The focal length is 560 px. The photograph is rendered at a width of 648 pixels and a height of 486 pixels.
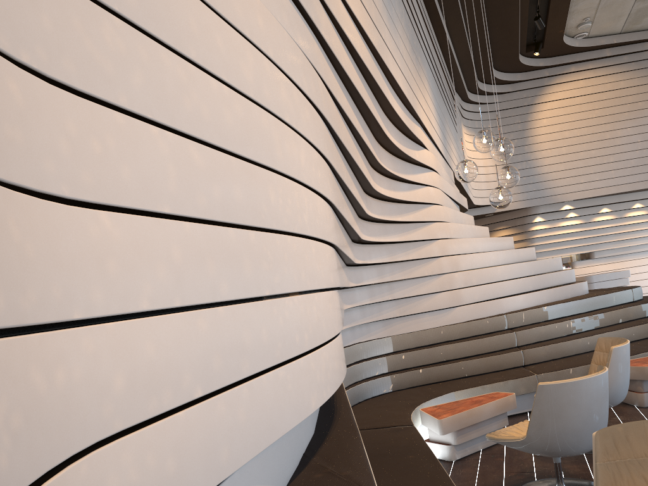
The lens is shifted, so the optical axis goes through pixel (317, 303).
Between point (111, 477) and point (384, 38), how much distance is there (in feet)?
12.1

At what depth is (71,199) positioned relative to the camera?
832 millimetres

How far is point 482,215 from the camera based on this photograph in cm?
1350

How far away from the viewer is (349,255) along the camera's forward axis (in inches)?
139

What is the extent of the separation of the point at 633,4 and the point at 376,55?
10.3 metres

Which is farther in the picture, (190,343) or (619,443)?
(619,443)

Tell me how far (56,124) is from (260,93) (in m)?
0.86

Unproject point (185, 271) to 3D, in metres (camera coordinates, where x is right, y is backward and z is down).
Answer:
(-0.26, -1.10, -0.06)

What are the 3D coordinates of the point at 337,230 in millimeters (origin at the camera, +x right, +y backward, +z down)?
(95, -2634, -346)

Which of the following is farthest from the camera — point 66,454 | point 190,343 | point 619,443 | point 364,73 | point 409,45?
point 409,45

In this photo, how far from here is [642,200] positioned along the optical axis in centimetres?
1363

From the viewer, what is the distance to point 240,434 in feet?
3.98

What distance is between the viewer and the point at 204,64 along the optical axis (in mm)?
1288

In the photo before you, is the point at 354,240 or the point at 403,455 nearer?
the point at 403,455

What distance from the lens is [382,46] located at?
369 cm

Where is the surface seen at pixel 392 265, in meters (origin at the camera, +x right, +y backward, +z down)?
(0.72, -5.38, -0.37)

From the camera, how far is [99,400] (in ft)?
2.71

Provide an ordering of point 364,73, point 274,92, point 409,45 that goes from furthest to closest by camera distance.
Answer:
point 409,45 → point 364,73 → point 274,92

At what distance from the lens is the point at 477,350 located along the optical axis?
18.8 ft

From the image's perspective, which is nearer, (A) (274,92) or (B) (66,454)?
(B) (66,454)

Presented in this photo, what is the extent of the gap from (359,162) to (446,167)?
4.04 meters

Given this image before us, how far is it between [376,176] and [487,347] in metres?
2.36

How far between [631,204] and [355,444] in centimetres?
1422
